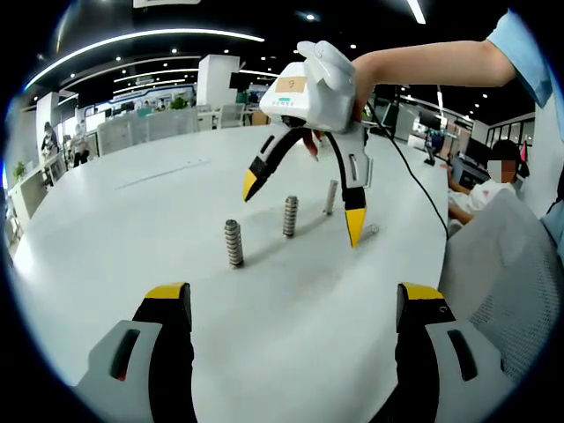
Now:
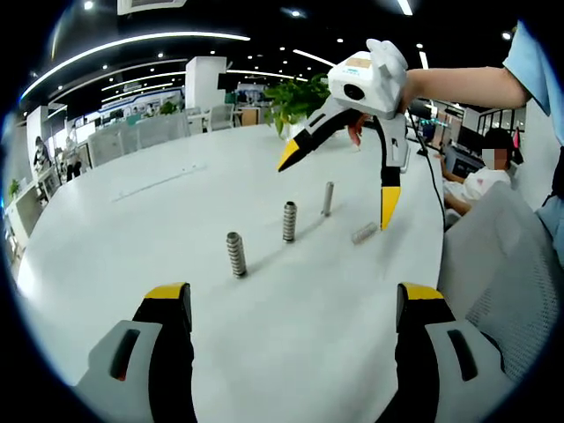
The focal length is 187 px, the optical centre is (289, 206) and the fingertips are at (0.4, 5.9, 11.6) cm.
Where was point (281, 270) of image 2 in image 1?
[280, 263]
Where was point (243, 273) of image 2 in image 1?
[240, 263]
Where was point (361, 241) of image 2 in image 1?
[362, 242]
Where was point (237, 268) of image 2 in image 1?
[234, 257]
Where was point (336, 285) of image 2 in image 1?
[333, 282]
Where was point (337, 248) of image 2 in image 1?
[337, 247]
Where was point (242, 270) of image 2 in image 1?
[239, 260]
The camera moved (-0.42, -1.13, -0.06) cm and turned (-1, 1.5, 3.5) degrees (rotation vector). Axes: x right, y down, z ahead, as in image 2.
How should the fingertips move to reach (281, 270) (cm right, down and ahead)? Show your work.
Same point in image 1: (280, 263)
Lens distortion: small
Without the rotation = (280, 263) rotated by (1, -1.5, -3.5) degrees = (279, 260)
Shift in y = 260 - 270 = -10 px
Pixels from centre = 260 - 206 = 54 px
Depth = (focal length * move down - pixels from centre * move ahead) / shift = (187 * (-1.13) - 54 * (-0.06)) / (-10) = (-211.31 - (-3.24)) / (-10) = -208.07 / (-10) = 20.8 cm
Right of the camera ~ -0.9 cm
Down from the camera ~ 7.4 cm
From the fingertips = (right, down, depth) - fingertips = (-0.9, 7.4, 20.8) - (0.4, 5.9, 11.6) = (-1.3, 1.5, 9.2) cm
Is that point where the fingertips would close? no
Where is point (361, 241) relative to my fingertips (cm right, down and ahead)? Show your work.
Same point in image 1: (362, 242)
Lens distortion: small
Without the rotation = (362, 242) rotated by (1, -1.5, -3.5) degrees = (358, 234)
Shift in y = 234 - 241 = -7 px, too small to triangulate
Depth ~ 25.1 cm
Right of the camera ~ 10.3 cm
Down from the camera ~ 5.1 cm
From the fingertips = (right, down, depth) - fingertips = (10.3, 5.1, 25.1) - (0.4, 5.9, 11.6) = (9.9, -0.8, 13.5) cm
Is that point where the fingertips would close? no
